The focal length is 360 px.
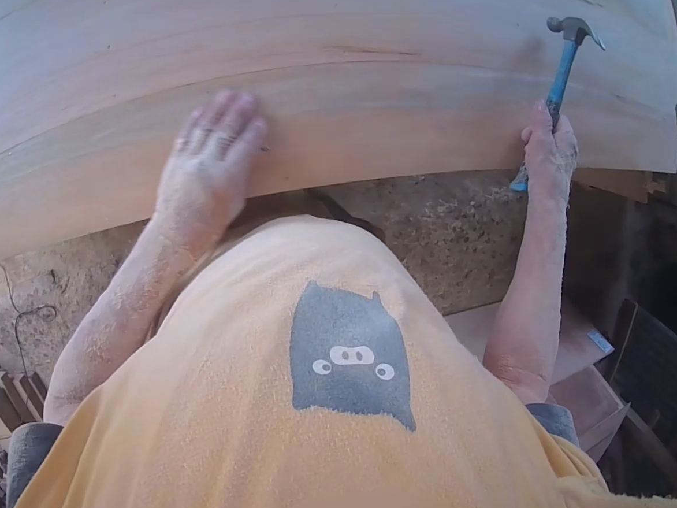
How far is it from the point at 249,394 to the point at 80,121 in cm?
35.2

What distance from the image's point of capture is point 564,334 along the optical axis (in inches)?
60.80

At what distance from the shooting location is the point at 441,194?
145.2 centimetres

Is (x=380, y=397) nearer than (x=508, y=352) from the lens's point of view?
Yes

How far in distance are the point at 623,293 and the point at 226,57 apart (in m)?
2.836

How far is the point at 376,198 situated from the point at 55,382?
1.231 metres

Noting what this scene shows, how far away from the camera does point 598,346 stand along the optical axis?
1398 mm

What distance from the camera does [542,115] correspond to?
0.379 metres

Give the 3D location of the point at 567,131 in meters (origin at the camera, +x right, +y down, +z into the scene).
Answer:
(0.296, -0.160, 0.366)

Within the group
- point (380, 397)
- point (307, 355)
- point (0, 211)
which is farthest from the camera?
point (0, 211)

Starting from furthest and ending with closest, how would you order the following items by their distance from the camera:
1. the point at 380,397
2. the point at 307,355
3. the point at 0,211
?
the point at 0,211
the point at 307,355
the point at 380,397

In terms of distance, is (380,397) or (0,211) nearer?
(380,397)

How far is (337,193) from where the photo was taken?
1.342 m

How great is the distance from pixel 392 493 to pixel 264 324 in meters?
0.130

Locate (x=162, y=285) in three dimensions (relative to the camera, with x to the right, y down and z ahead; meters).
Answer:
(-0.173, 0.030, 0.321)

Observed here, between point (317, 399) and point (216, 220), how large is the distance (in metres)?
0.216

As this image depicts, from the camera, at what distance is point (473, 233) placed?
1.508 meters

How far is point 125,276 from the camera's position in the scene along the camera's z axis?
31.4cm

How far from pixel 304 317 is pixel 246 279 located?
0.063 metres

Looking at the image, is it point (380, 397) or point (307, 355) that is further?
point (307, 355)

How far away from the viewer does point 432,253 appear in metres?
1.504

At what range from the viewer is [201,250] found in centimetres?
33.5

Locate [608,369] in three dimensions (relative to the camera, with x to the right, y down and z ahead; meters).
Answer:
(2.096, 0.787, 2.017)
